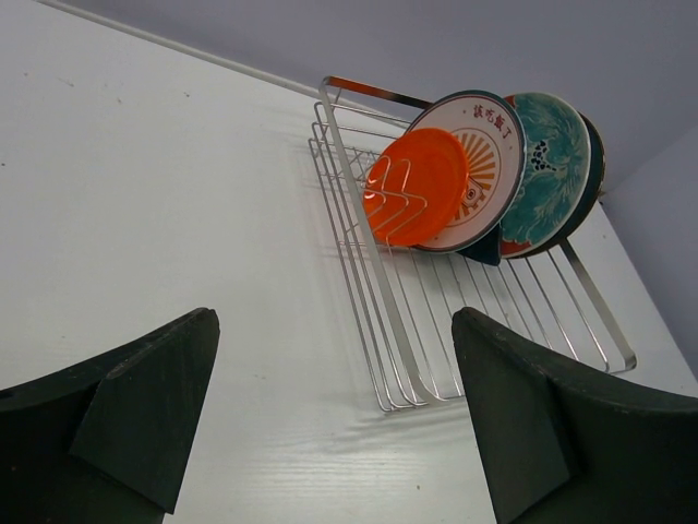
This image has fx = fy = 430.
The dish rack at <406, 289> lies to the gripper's right.
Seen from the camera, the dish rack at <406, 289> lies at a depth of 53 cm.
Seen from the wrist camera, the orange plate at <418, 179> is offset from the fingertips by 9 cm right.
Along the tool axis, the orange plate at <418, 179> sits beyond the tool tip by 33 cm.
